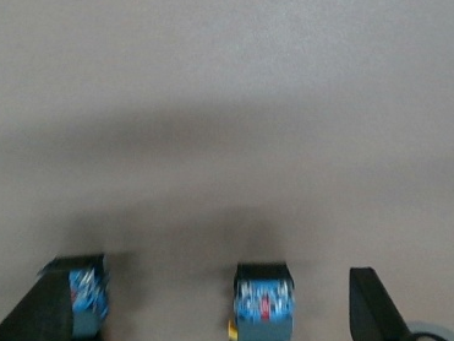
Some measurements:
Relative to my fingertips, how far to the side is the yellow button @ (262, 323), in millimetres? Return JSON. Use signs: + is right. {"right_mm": 24}
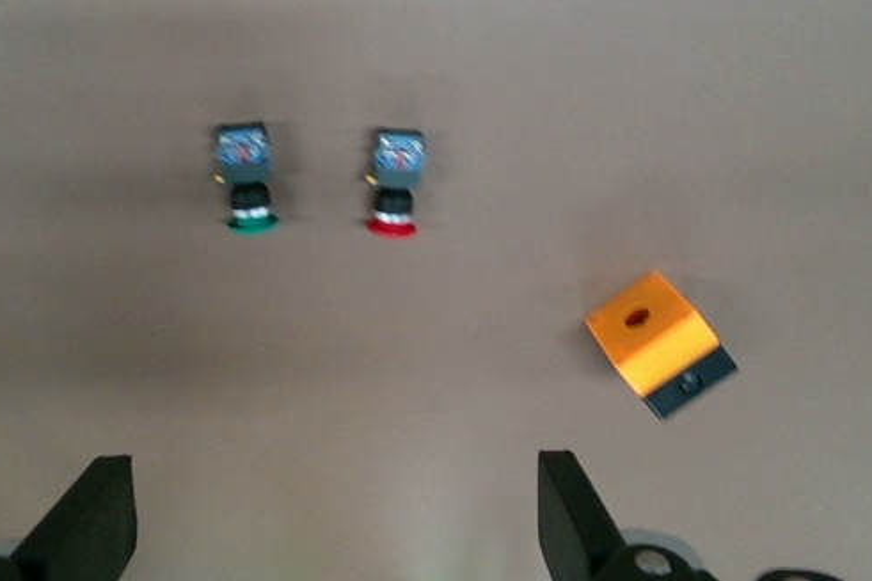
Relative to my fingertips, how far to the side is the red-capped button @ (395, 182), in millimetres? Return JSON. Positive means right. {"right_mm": 23}
